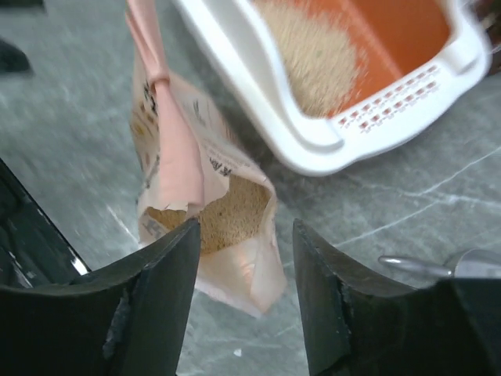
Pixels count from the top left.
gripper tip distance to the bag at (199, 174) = 4.1 cm
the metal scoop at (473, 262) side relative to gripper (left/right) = right
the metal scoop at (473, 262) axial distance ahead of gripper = 10.0 cm
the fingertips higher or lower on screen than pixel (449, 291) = higher
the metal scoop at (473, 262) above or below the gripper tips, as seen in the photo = below
